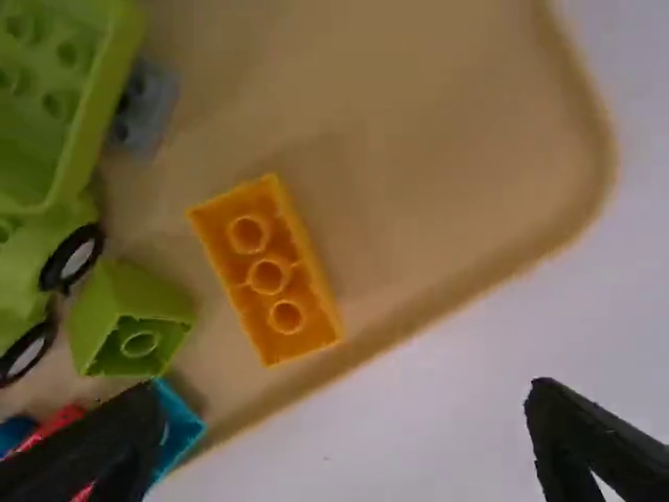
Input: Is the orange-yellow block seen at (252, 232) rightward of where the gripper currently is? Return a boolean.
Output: false
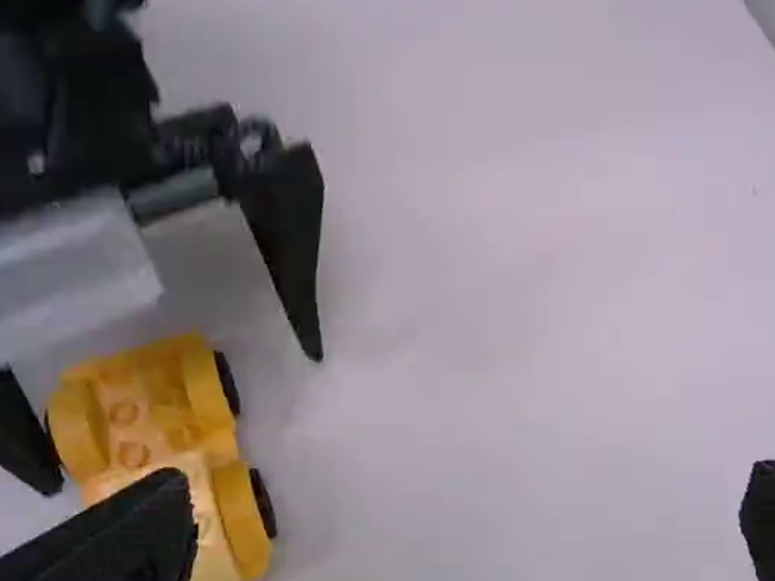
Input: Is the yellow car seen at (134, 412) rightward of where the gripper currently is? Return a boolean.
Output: false
